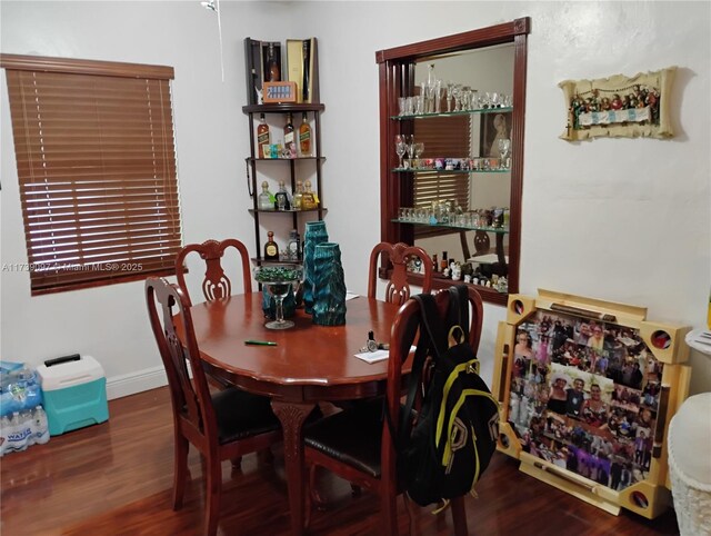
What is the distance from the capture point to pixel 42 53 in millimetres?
3090

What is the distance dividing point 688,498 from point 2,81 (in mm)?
3597

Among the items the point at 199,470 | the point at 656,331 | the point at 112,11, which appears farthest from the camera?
the point at 112,11

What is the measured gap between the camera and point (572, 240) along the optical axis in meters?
2.57

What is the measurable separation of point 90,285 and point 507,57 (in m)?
2.68

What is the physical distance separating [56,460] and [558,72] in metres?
3.01

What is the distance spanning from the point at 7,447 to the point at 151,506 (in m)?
1.00

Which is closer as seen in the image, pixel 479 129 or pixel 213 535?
pixel 213 535

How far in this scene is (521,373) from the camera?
2.68 meters

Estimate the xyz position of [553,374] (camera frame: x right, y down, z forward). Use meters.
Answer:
(0.89, 0.47, 2.55)

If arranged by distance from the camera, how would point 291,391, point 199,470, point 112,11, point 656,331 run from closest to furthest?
point 291,391, point 656,331, point 199,470, point 112,11

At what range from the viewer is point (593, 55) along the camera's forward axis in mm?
2396

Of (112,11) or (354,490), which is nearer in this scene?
(354,490)

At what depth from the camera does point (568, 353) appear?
2.51m

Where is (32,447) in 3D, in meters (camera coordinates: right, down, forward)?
(-1.67, 0.93, 2.96)

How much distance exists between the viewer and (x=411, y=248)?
2814mm

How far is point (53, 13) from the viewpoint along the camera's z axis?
310cm

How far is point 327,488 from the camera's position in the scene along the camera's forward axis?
2545mm

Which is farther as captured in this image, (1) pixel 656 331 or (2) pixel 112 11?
(2) pixel 112 11

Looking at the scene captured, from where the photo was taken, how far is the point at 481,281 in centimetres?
308

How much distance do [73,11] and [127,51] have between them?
331 millimetres

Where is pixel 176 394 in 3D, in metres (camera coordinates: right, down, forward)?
(-0.73, 0.51, 2.31)

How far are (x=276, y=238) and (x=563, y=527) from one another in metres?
2.70
